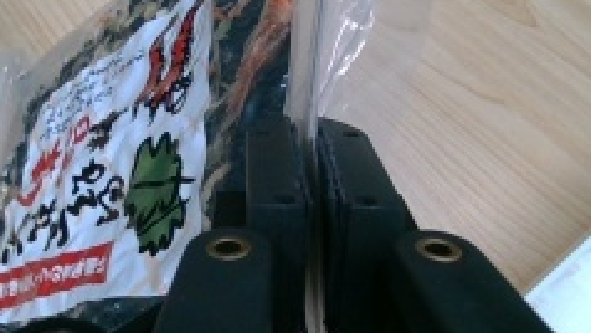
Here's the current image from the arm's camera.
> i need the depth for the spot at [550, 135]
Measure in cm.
Along the camera's viewing axis, the spot at [550, 135] is 30.3 cm out.
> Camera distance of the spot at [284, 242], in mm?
Looking through the camera, the spot at [284, 242] is about 80 mm away.
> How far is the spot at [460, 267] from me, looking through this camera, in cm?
Looking through the camera, the spot at [460, 267] is about 7.1 cm away.
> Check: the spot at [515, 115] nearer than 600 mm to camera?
yes
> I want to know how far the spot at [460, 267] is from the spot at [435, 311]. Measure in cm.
The distance from the spot at [460, 267] to the spot at [435, 311] is 1.0 cm.
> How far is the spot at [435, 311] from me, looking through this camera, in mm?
The spot at [435, 311] appears at a camera distance of 63 mm.
